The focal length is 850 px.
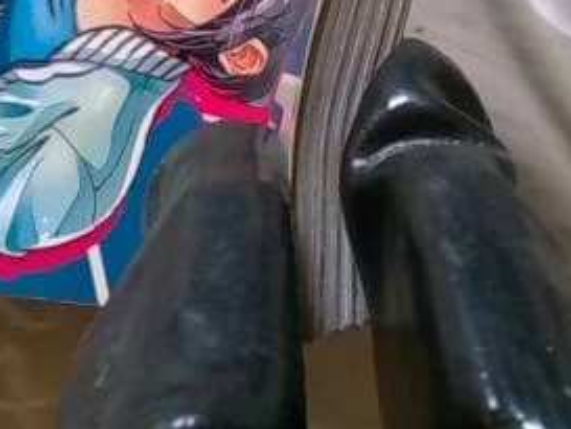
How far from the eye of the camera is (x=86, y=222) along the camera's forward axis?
0.489ft

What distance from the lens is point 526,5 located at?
0.179 m

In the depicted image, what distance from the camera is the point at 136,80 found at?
0.148m

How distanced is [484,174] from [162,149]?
0.078 metres

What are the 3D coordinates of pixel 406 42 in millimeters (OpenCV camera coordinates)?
(13, -19, 93)

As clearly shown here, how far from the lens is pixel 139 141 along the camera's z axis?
0.475 ft

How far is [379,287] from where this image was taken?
0.242ft

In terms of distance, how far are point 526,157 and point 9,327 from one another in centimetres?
11.7

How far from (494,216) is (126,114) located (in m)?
0.094

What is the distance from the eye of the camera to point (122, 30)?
0.499 feet

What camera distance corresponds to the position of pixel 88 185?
0.492ft

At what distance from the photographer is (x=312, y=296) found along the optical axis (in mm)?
83

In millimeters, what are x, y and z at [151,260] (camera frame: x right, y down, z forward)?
(-11, 4, 68)

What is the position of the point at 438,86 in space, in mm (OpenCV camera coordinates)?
(15, -13, 83)

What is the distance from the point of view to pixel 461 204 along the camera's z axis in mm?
68

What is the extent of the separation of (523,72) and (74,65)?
9.2 centimetres
